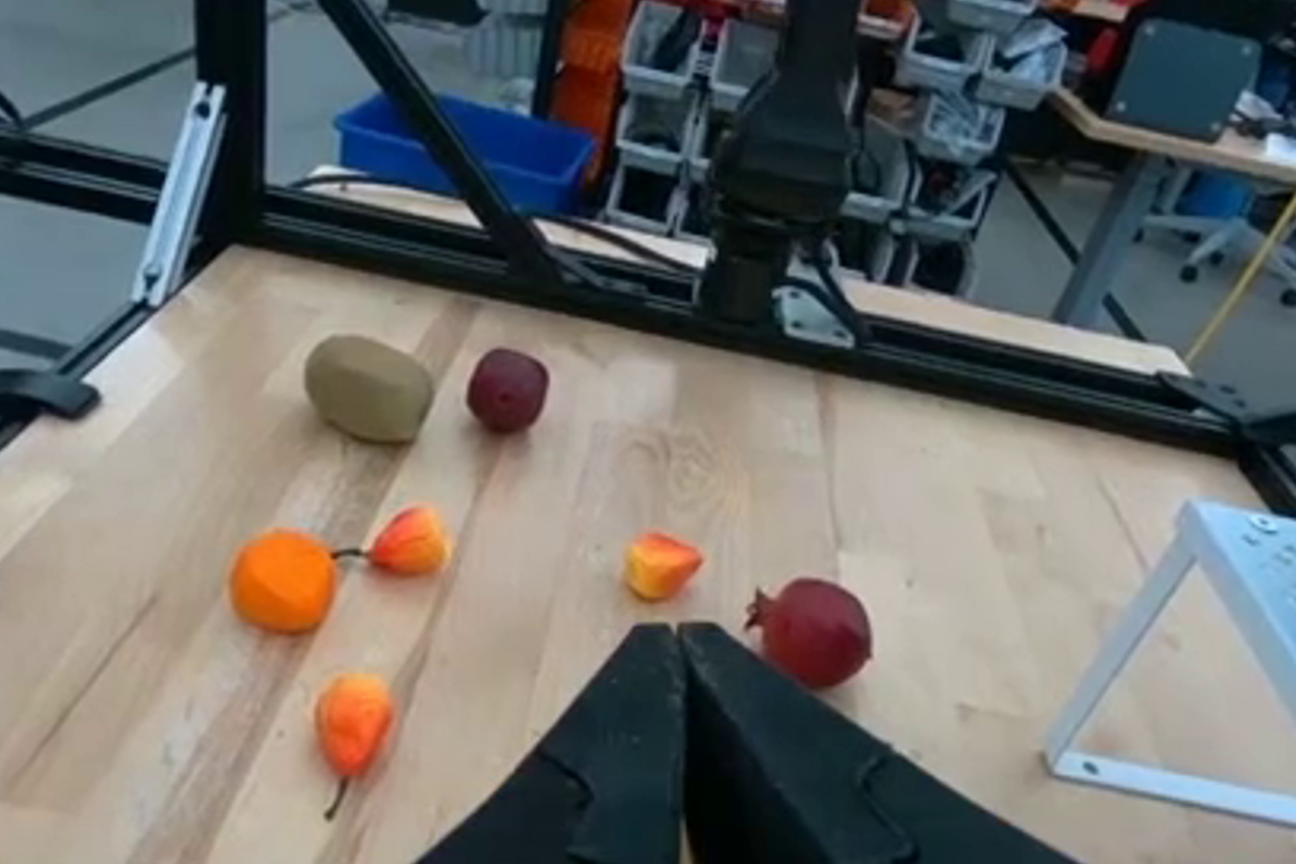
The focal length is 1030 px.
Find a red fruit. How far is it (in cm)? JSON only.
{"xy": [814, 621], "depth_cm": 44.1}
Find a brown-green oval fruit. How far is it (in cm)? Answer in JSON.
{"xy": [363, 376], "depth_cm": 53.7}
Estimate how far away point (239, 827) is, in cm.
35.4
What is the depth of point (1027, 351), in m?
0.767
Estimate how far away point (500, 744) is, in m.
0.403
